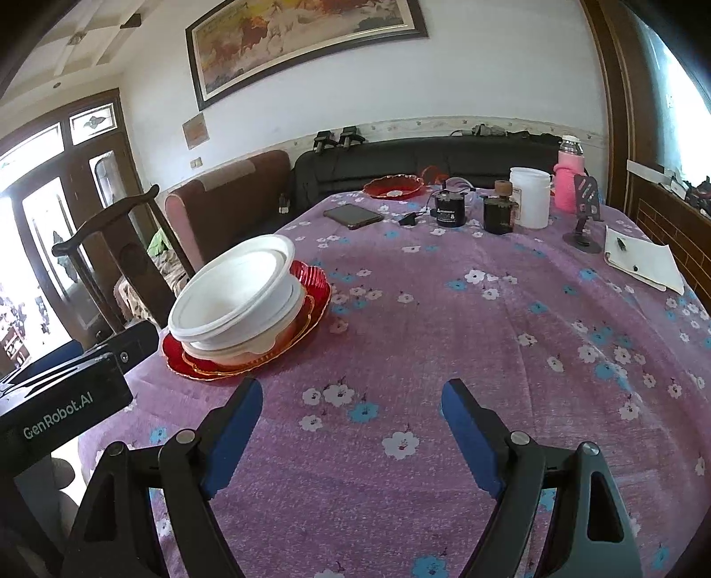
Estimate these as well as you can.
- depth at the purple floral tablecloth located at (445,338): 0.259 meters
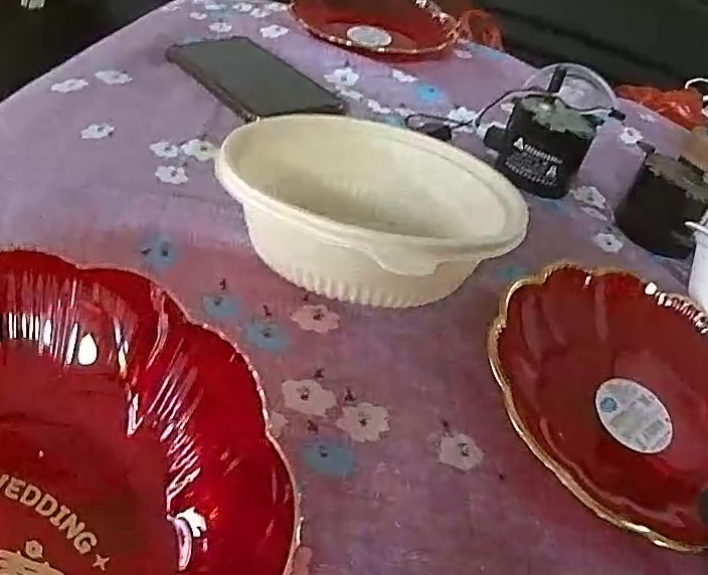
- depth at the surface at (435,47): 0.549 meters
